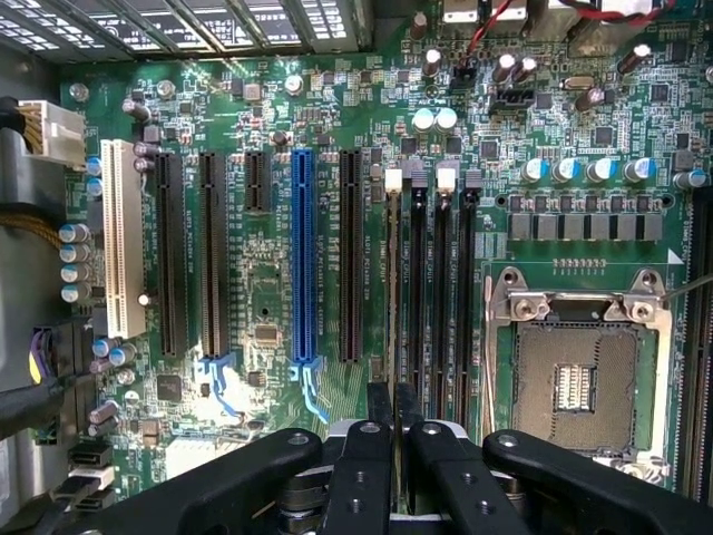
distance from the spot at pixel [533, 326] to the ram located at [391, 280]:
0.063 metres
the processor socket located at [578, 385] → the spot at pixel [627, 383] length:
0.020 metres
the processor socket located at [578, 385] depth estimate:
0.185 metres
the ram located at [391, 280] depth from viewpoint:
0.184 metres
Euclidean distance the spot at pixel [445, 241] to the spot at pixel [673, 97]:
0.107 metres
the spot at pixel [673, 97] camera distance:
0.174 metres
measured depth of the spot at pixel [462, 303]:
0.185 metres
